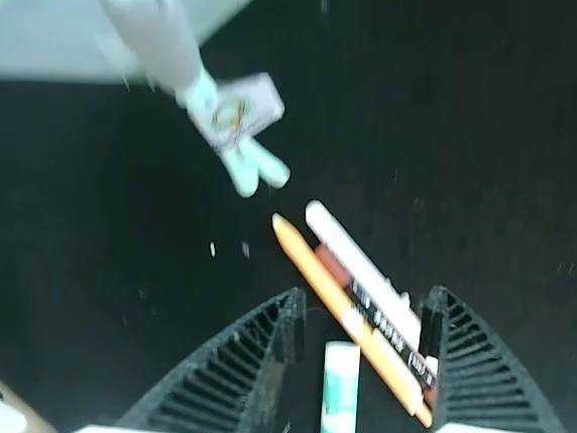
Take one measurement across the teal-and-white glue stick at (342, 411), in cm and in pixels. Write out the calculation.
True size: about 2.1 cm
Edges: (321, 410), (357, 412)
Size in the image = sqrt((357 - 321)^2 + (412 - 410)^2) = 36 px
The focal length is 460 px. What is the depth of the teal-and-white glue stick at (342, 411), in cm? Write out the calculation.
Distance from the camera = focal length * true size / size in the image = 460 * 2.1 / 36 = 26.8 cm
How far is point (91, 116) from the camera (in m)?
0.314
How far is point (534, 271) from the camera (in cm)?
28.5
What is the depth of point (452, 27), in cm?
31.4
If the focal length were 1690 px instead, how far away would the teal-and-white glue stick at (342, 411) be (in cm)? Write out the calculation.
Distance from the camera = focal length * true size / size in the image = 1690 * 2.1 / 36 = 98.6 cm
